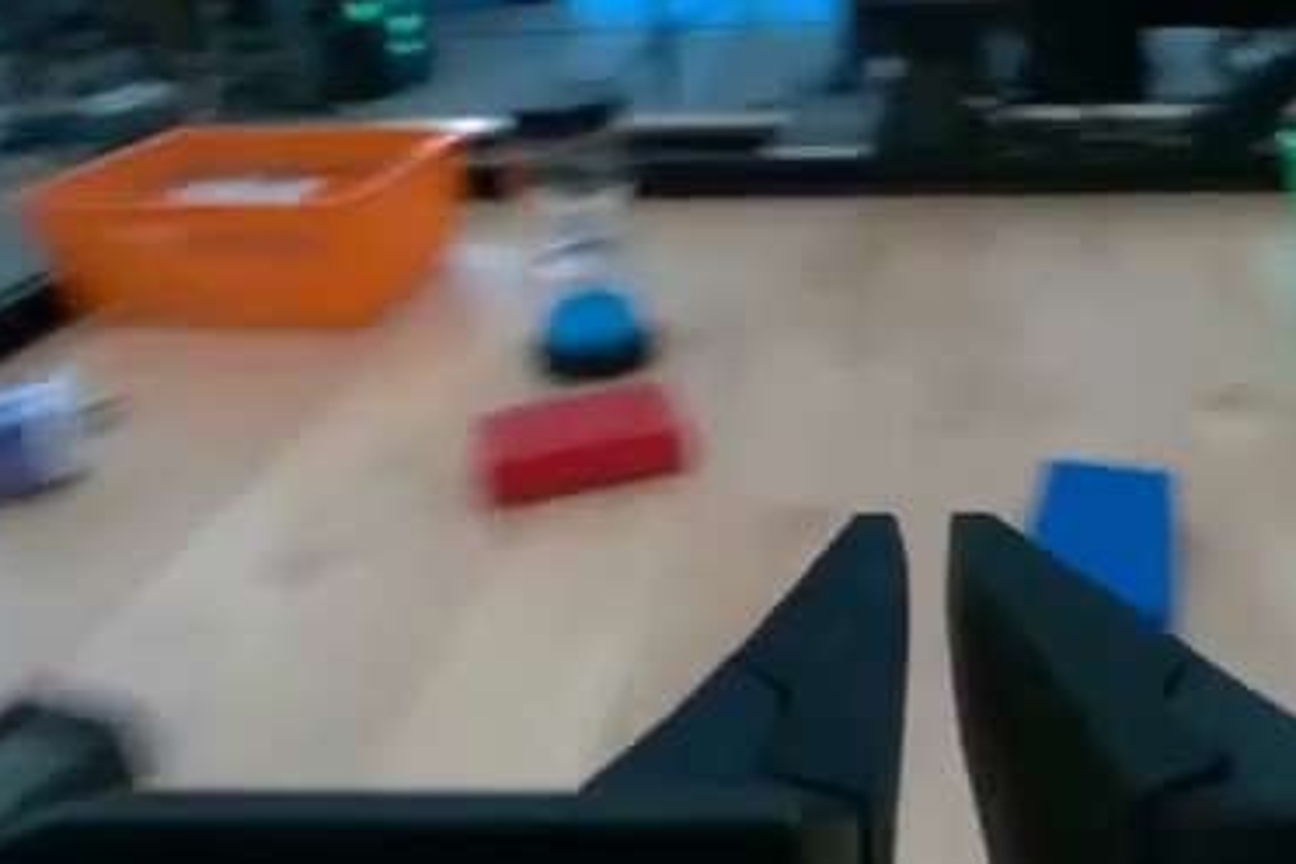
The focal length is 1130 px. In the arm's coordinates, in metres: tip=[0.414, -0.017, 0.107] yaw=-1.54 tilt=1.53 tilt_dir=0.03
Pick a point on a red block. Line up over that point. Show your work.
Red block: at (573, 444)
Going straight down, the gripper lands: below the picture
Gap right in the picture ~ -0.084 m
Gap up in the picture ~ 0.201 m
Picture right, in the arm's axes = (cos(yaw), sin(yaw)) = (cos(-1.54), sin(-1.54)) = (0.031, -1.000)
Picture up, in the arm's axes = (-sin(yaw), cos(yaw)) = (1.000, 0.031)
Move = gap right * picture right + gap up * picture up = -0.084 * (0.031, -1.000) + 0.201 * (1.000, 0.031) = (0.198, 0.090) m
Goal = tip + move = (0.414, -0.017) + (0.198, 0.090) = (0.612, 0.073) m
Distance to move = sqrt(0.198**2 + 0.090**2) = 0.217 m
Lined up before the move (within 0.02 m)? 0.217 >= 0.02, so no
